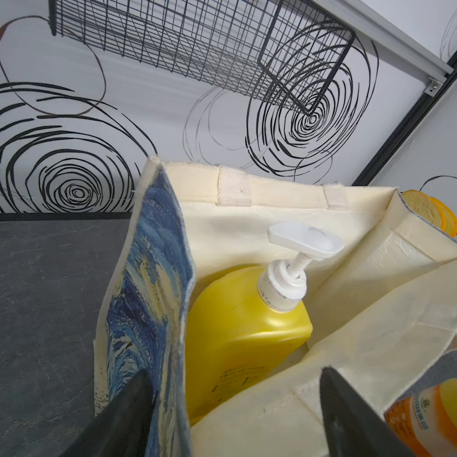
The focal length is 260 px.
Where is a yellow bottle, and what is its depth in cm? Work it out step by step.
Position in the image: (249, 324)
Opposite edges: (216, 280), (288, 355)
Size in the image = sqrt((288 - 216)**2 + (355 - 280)**2) = 104 px
Actual size ~ 8.7 cm
Depth = focal length * actual size / size in the image = 260 * 8.7 / 104 = 21.8 cm
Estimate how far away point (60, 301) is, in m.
0.357
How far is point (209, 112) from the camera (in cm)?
47.3
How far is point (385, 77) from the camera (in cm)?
56.9
